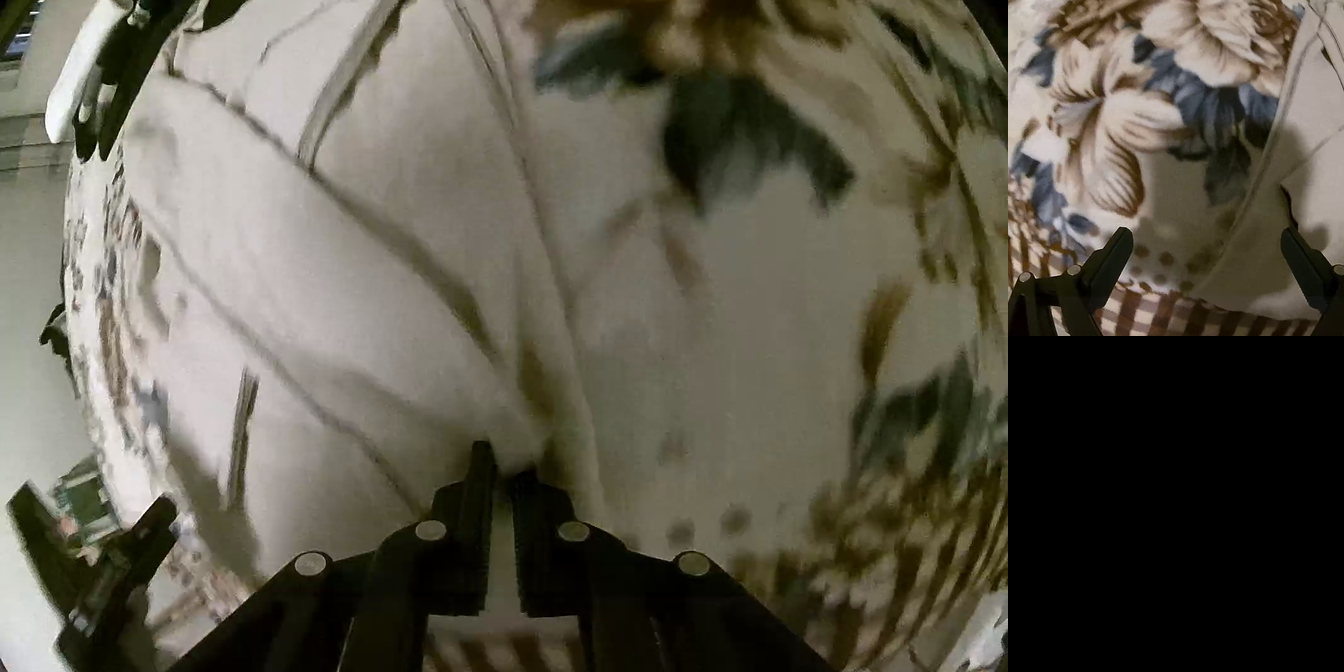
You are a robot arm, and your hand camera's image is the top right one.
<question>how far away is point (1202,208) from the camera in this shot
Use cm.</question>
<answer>It's about 15.0 centimeters away.</answer>
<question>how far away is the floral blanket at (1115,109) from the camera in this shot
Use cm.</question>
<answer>It's about 16.0 centimeters away.</answer>
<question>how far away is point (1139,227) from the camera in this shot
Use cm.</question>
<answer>It's about 15.2 centimeters away.</answer>
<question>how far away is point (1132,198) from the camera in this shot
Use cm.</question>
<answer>It's about 15.4 centimeters away.</answer>
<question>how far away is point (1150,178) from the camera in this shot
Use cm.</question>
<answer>It's about 15.4 centimeters away.</answer>
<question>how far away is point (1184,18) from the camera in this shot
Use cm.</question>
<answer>It's about 16.6 centimeters away.</answer>
